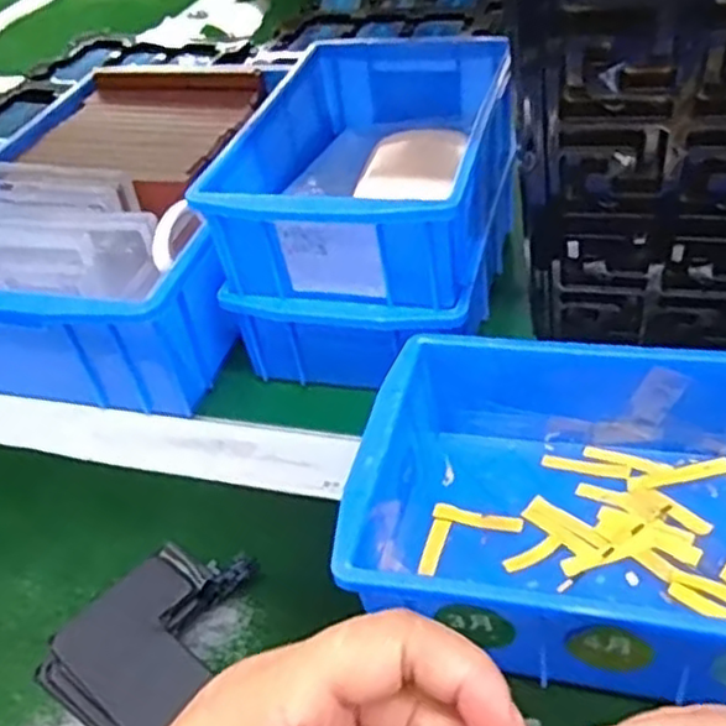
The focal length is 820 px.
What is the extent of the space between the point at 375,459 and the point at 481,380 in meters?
0.078

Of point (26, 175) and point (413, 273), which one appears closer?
point (413, 273)

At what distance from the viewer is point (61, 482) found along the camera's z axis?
1.367ft

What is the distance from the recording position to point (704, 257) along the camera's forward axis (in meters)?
0.356

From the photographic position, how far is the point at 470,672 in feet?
0.654

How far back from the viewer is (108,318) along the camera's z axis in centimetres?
40.1

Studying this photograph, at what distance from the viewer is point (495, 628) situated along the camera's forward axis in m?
0.293

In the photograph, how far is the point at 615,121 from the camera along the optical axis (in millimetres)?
300

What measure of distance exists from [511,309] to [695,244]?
0.138 meters

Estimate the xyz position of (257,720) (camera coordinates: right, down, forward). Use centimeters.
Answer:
(-2.4, 8.2, 19.0)

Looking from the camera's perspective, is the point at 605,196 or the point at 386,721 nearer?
the point at 386,721

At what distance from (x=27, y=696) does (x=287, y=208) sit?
0.764ft

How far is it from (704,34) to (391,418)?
0.587 feet

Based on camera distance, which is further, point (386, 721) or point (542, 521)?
point (542, 521)

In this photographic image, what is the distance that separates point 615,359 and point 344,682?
0.672ft

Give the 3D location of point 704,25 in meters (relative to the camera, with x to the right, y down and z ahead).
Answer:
(0.108, -0.107, 0.258)

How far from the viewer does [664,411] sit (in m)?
0.359

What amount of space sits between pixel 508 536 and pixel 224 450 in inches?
6.17

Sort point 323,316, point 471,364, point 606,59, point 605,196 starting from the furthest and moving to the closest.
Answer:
point 323,316 → point 471,364 → point 605,196 → point 606,59

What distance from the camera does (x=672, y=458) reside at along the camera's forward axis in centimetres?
37.0

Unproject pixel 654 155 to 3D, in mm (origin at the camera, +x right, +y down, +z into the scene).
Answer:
(111, -79, 308)

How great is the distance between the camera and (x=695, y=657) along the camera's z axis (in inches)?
10.56

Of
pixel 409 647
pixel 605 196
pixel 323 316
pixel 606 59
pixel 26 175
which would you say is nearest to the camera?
pixel 409 647
